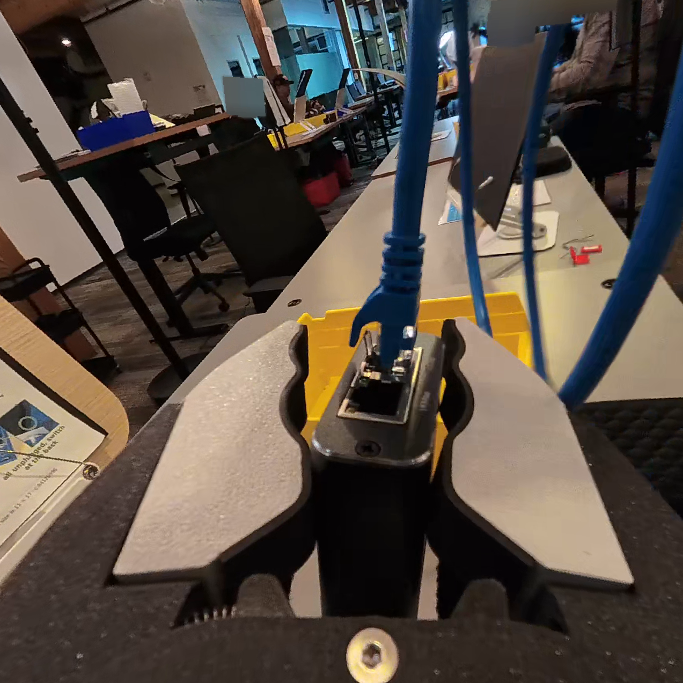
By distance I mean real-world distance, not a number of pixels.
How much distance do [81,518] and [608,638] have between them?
7.8 centimetres

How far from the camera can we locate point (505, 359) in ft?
0.342

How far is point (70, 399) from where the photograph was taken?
39.7 cm

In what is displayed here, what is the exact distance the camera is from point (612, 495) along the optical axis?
69mm

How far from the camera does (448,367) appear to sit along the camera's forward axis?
123 mm

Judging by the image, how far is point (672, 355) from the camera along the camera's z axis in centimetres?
45.5

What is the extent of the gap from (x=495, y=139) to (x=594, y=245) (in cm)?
27.9

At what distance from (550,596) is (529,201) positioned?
24.5cm

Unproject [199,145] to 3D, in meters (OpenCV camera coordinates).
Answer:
(-0.818, -1.161, 2.680)

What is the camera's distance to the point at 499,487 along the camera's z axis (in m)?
0.071

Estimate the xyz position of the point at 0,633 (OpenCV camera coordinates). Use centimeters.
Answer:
(-4.2, 3.7, 5.7)

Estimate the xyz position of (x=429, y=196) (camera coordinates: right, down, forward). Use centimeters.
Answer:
(30.4, -48.7, 143.6)

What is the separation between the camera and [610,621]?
53 millimetres

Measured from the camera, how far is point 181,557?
0.065 m

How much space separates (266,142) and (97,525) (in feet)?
5.857

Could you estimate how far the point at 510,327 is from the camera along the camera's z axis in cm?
49.7

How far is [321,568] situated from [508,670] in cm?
5.2
